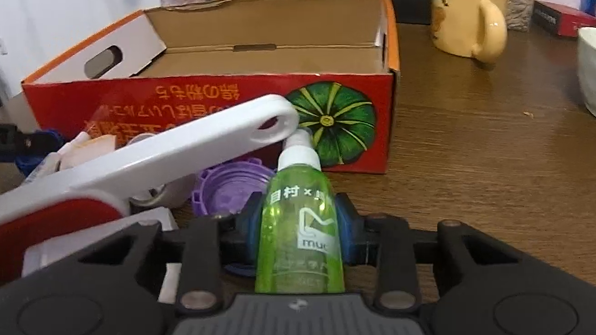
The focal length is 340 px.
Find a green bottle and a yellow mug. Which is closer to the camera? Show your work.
Green bottle: pixel (299, 253), depth ≈ 10.0 cm
Yellow mug: pixel (469, 25), depth ≈ 33.2 cm
Compare the depths: 10.0 < 33.2
Closer to the camera: green bottle
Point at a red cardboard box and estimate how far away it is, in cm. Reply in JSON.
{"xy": [145, 58], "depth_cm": 41.3}
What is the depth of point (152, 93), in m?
0.209
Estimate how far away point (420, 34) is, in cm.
43.0
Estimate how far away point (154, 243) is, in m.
0.078
